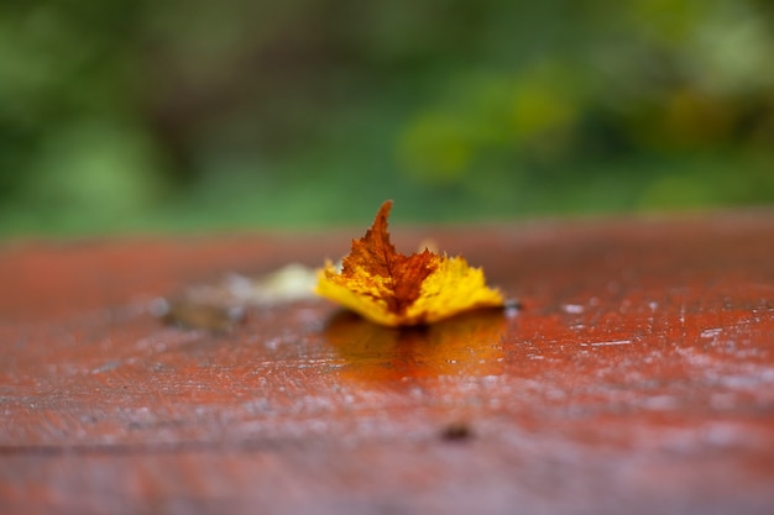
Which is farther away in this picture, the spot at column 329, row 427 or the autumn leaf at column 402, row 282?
autumn leaf at column 402, row 282
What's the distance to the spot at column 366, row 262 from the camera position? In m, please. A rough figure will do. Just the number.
0.27
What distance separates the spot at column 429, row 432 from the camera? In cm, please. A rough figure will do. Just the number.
21
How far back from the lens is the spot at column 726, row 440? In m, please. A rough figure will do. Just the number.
0.20
